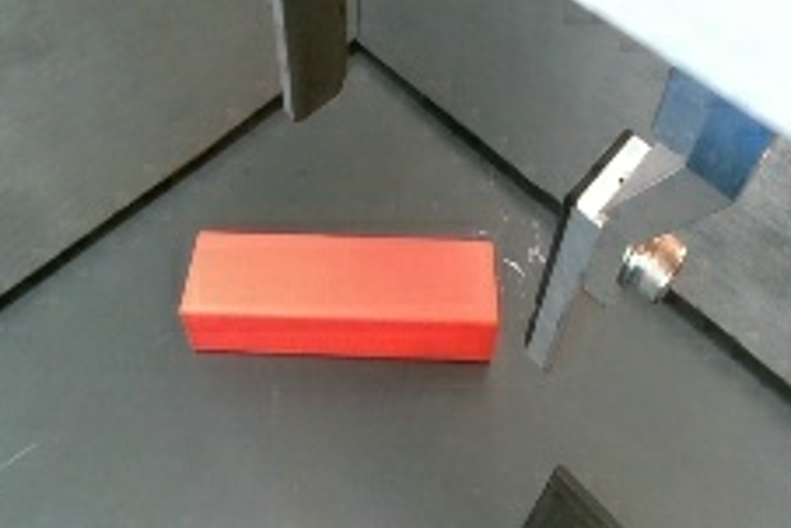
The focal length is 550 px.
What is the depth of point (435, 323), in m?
0.257
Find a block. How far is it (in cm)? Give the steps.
Pixel: (246, 291)
Endpoints: (184, 291), (495, 300)
Size in pixels = √((495 - 184)² + (300 - 291)²) = 311 px
Actual size ≈ 14.9 cm
Depth = focal length × actual size / size in pixels = 550 × 14.9 / 311 = 26.4 cm
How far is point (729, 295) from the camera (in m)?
0.272
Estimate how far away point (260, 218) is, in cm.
32.0
